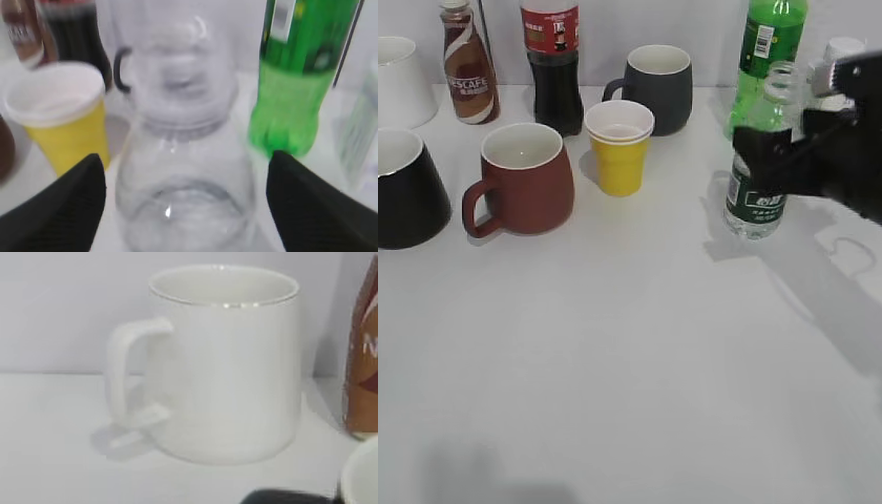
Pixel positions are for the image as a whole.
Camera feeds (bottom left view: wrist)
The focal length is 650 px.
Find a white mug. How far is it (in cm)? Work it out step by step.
Position in the image: (216, 363)
Opposite edges: (105, 364), (301, 364)
Apparent size = 301 - 105 = 196 px
Real size: about 10.6 cm
Distance = focal length * real size / apparent size = 650 * 10.6 / 196 = 35.2 cm
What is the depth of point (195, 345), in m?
0.323
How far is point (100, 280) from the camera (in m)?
0.425
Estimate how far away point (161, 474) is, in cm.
33.8
